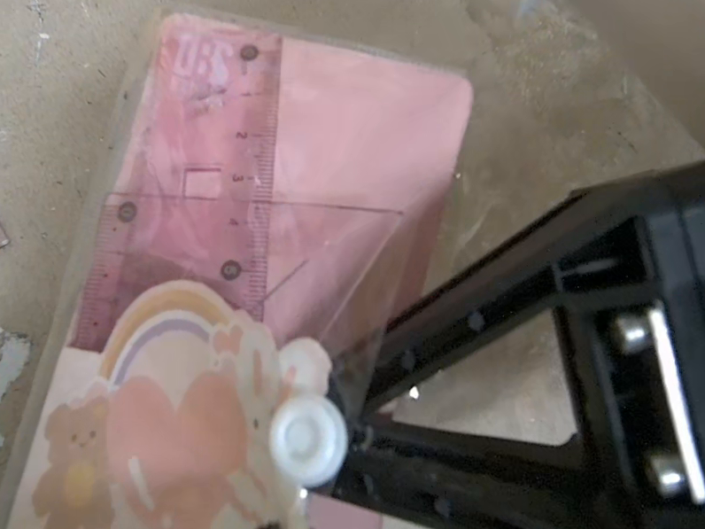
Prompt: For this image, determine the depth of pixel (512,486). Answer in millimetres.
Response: Roughly 117mm.

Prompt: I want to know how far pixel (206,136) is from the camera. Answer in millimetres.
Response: Roughly 130mm.

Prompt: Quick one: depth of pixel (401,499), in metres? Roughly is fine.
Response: Roughly 0.12m.

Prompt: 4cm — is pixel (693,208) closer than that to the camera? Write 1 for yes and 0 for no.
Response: 0

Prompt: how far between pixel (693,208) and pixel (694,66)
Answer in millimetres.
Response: Roughly 38mm.

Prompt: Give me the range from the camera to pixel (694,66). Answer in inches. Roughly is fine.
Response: Roughly 4in.

